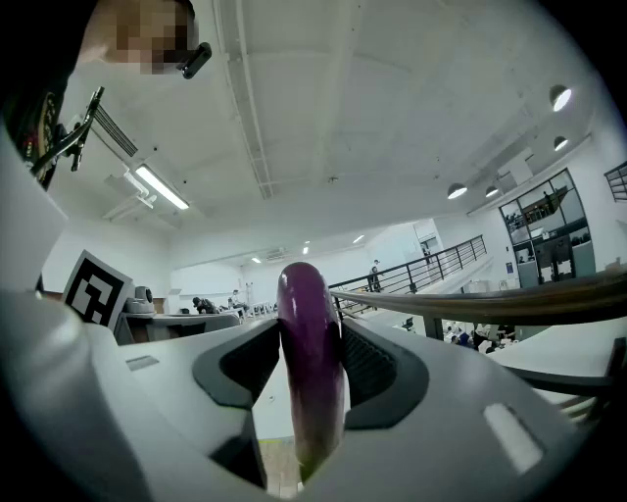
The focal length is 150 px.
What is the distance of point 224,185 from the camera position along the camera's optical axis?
2.699 metres

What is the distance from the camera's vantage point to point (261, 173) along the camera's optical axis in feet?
8.915

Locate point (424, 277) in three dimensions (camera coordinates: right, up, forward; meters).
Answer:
(3.560, -0.904, 4.043)

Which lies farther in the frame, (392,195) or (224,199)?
(392,195)

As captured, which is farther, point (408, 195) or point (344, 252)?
point (344, 252)

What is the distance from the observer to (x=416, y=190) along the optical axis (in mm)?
3745

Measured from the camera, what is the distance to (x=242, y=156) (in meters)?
2.210

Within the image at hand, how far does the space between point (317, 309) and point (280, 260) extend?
5587mm

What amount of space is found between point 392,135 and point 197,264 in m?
5.203

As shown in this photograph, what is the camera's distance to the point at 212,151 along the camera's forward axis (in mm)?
1897

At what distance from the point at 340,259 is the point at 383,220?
250.1 centimetres

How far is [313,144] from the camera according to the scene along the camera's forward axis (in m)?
2.387

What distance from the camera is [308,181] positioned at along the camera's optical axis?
3331 mm

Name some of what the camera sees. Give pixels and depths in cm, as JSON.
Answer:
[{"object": "eggplant", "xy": [310, 304], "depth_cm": 10.3}]

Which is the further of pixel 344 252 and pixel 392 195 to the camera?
pixel 344 252

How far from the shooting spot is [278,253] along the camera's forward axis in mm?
5412

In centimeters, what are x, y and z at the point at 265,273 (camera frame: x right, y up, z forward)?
(-179.1, -88.4, 541.5)

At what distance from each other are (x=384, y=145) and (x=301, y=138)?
180.0 cm
